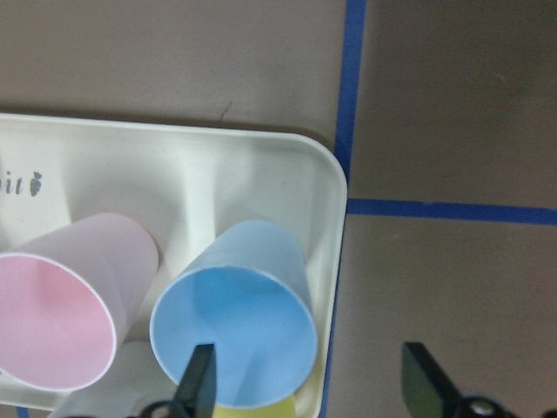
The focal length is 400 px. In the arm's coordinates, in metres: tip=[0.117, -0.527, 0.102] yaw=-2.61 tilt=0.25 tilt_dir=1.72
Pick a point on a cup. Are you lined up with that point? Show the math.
Cup: at (55, 344)
Going straight down, the gripper lands at: (315, 251)
Error right in the picture ≈ -0.126 m
Error up in the picture ≈ -0.020 m
Picture right, in the arm's axes = (cos(yaw), sin(yaw)) = (cos(-2.61), sin(-2.61)) = (-0.862, -0.507)
Picture up, in the arm's axes = (-sin(yaw), cos(yaw)) = (0.507, -0.862)
Move = error right × picture right + error up × picture up = -0.126 × (-0.862, -0.507) + (-0.020) × (0.507, -0.862) = (0.098, 0.081) m
Goal = tip + move = (0.117, -0.527) + (0.098, 0.081) = (0.215, -0.446) m
Distance to move = √(0.098² + 0.081²) = 0.127 m
Lined up (within 0.02 m)? 0.127 ≥ 0.02, so no
